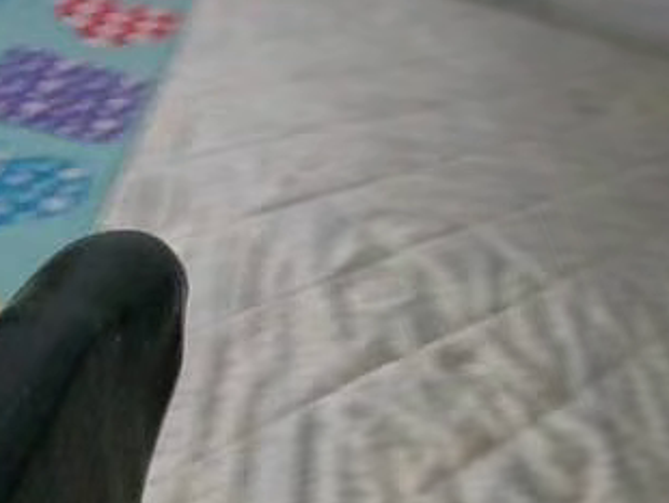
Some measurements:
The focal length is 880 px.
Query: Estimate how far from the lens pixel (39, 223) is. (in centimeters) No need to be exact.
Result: The estimated depth of pixel (39, 223) from the camera is 64 centimeters.
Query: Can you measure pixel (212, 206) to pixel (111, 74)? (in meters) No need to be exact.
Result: The actual distance between pixel (212, 206) and pixel (111, 74) is close to 0.21 meters.
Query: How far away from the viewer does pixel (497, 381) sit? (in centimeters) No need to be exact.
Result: Pixel (497, 381) appears at a camera distance of 63 centimeters.
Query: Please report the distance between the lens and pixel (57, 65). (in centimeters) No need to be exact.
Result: The camera is separated from pixel (57, 65) by 82 centimeters.
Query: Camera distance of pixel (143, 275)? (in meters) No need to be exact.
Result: Measured from the camera, pixel (143, 275) is 0.09 meters away.
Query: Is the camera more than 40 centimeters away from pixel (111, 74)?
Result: Yes
